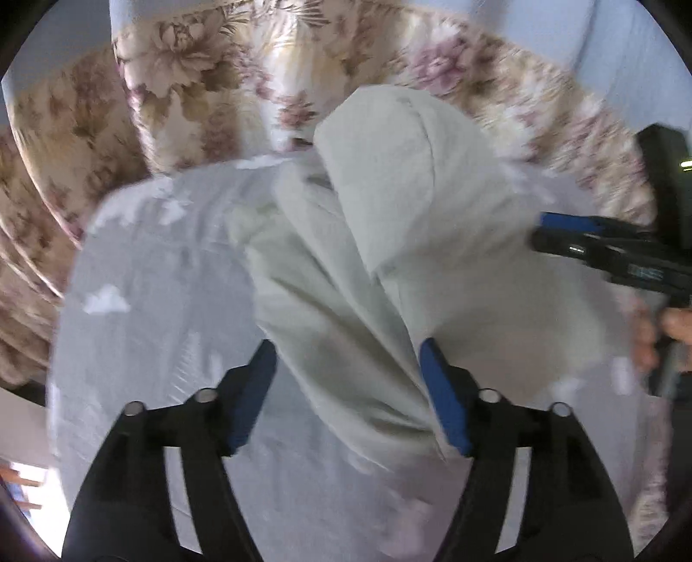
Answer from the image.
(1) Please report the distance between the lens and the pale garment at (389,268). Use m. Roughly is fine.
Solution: Close to 0.15 meters.
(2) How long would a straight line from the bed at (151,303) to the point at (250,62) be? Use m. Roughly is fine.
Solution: approx 0.34 meters
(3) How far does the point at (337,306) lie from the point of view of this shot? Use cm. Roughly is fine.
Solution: About 18 centimeters.
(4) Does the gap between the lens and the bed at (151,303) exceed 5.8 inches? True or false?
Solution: true
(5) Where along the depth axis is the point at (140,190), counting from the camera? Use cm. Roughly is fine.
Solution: Approximately 30 centimeters.
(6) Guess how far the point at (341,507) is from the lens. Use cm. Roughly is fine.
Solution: About 14 centimeters.
